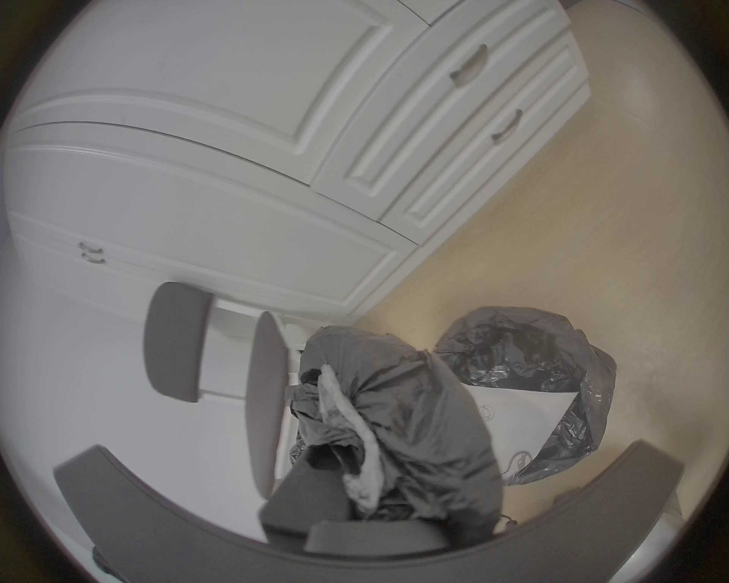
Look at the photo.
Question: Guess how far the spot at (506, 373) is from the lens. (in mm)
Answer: Estimated at 246 mm.

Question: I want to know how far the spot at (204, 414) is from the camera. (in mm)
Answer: About 673 mm from the camera.

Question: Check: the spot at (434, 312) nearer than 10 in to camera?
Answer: no

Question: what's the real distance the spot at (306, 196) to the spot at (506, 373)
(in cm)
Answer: I'd say 49.9 cm.

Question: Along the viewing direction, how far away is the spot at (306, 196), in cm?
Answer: I'd estimate 39.4 cm.

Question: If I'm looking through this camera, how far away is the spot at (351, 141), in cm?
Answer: 31.5 cm, roughly.

